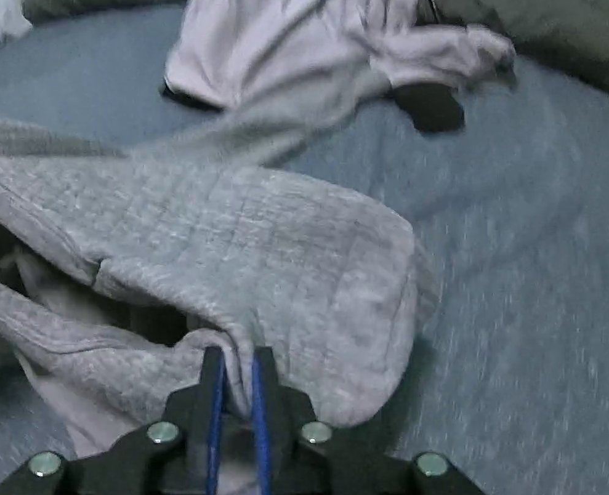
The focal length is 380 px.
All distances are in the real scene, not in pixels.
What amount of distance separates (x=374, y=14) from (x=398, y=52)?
3.20 inches

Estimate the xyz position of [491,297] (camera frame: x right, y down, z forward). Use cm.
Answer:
(18.5, 4.6, 33.7)

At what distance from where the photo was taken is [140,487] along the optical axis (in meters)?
0.05

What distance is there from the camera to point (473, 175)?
0.44 metres

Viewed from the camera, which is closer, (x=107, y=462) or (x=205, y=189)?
(x=107, y=462)

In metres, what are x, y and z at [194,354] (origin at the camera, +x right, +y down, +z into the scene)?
(-0.036, 0.036, 0.120)

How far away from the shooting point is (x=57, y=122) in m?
0.52

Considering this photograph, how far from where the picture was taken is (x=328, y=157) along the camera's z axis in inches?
17.77

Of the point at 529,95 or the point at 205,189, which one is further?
the point at 529,95

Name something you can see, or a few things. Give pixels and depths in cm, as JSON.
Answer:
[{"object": "grey garment", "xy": [205, 222], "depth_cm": 16.3}]

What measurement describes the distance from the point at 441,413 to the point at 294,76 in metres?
0.45

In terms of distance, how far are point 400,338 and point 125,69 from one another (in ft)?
2.30

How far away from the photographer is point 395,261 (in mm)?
191

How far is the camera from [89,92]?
573 millimetres

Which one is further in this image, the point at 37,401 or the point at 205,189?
the point at 37,401

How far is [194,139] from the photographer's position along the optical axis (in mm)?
428

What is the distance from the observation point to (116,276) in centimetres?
13.4

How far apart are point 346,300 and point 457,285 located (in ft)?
0.69
